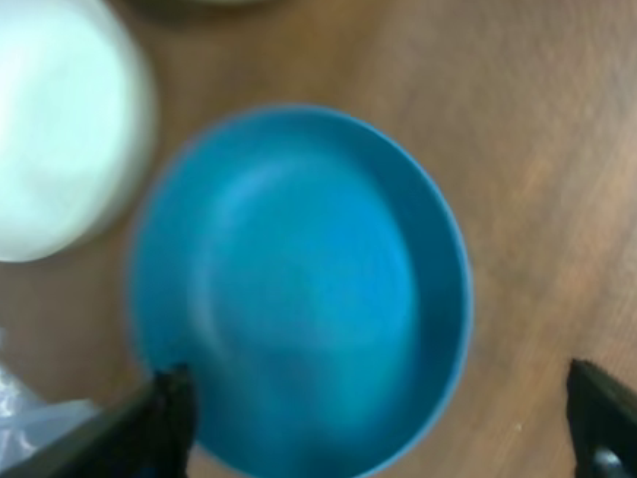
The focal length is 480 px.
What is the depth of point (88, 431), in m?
0.069
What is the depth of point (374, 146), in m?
0.265
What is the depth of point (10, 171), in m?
0.373
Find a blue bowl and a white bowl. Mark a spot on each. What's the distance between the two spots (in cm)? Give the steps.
Blue bowl: pixel (301, 281), depth ≈ 29.4 cm
White bowl: pixel (31, 91), depth ≈ 37.9 cm
Gap across the image ≈ 27.1 cm
Depth gap = 37.9 − 29.4 = 8.5 cm
Straight-line distance = √(gap across the image² + depth gap²) = √(27.1² + 8.5²) = 28.4 cm
